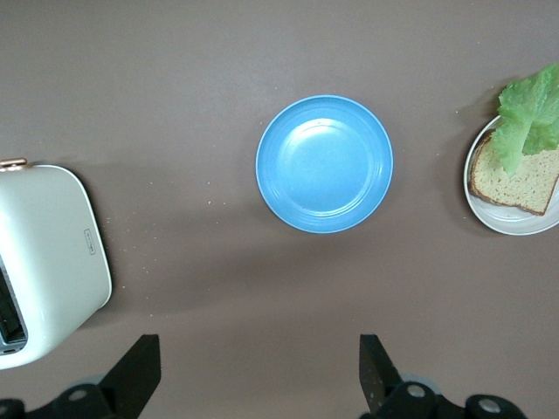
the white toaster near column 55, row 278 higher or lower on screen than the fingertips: Higher
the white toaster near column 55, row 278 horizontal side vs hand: Left
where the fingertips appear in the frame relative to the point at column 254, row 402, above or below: Above
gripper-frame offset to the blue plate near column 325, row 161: Right: 7.3 centimetres, up: 10.8 centimetres, forward: 34.9 centimetres
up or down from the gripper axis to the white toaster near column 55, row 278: Down
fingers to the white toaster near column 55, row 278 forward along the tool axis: 23.1 centimetres
